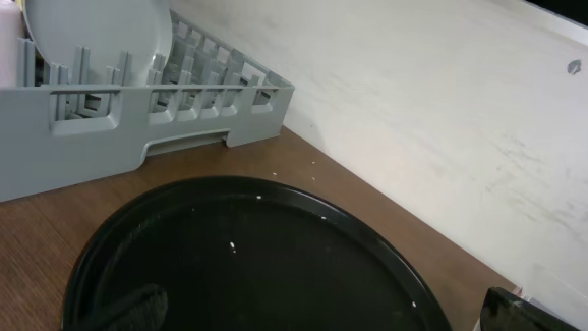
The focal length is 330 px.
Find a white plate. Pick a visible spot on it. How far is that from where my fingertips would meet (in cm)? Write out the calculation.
Where the fingertips would meet: pixel (322, 302), depth: about 9.5 cm
White plate: pixel (114, 25), depth: about 44.4 cm
Forward = object depth - fingertip depth = 44.4 - 9.5 = 34.9 cm
Right of the fingertips: about -28.3 cm
Down from the fingertips: about -24.5 cm
Total distance = sqrt(forward^2 + right^2 + down^2) = sqrt(34.9^2 + (-28.3)^2 + (-24.5)^2) = 51.2 cm
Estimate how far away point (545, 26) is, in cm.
49.2
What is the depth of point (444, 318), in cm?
37.3
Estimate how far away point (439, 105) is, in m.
0.58
